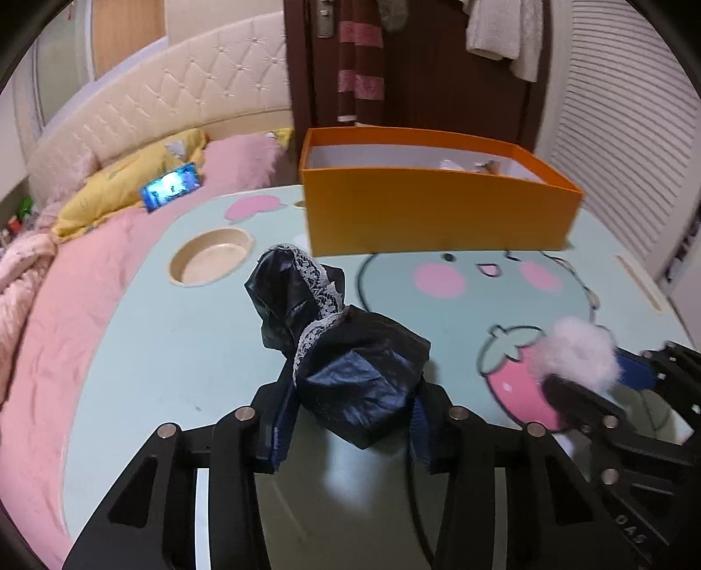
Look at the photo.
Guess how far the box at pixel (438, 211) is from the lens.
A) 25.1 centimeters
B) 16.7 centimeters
B
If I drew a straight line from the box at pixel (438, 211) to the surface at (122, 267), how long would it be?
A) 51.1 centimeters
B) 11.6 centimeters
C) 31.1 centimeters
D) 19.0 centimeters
A
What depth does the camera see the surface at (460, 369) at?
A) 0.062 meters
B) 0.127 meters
B
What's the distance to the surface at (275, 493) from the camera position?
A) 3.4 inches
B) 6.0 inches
A
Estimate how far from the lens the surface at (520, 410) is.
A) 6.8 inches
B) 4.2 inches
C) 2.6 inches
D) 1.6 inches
B
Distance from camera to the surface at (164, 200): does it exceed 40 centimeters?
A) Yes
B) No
A
